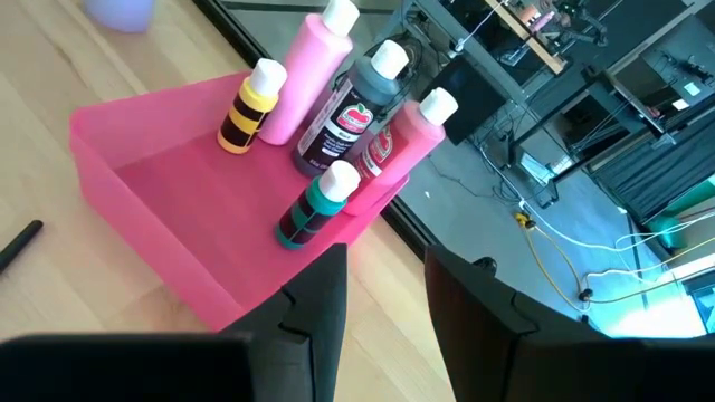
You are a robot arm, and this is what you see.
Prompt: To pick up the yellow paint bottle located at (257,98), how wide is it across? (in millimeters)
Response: approx. 31 millimeters

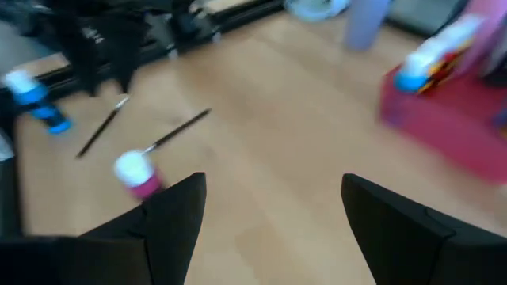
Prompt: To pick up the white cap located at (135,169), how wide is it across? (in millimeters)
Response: approx. 32 millimeters

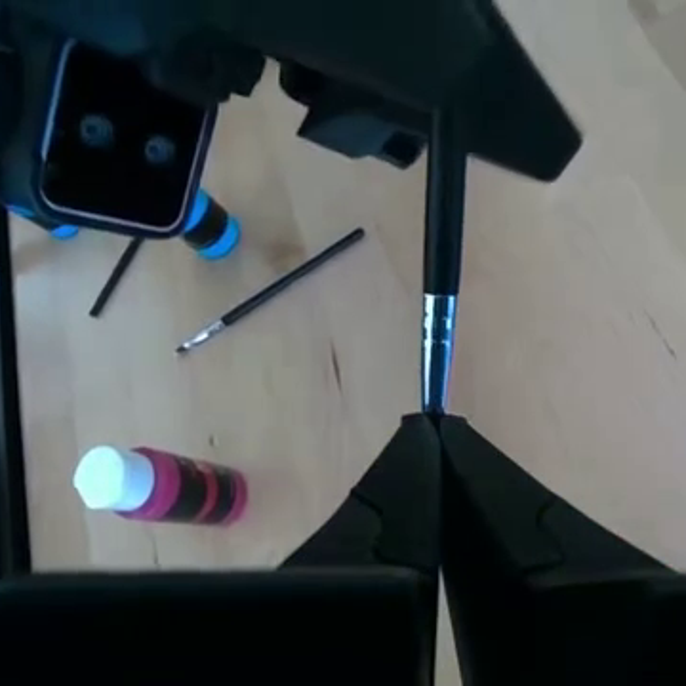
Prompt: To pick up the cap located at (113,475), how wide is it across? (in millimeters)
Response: approx. 33 millimeters

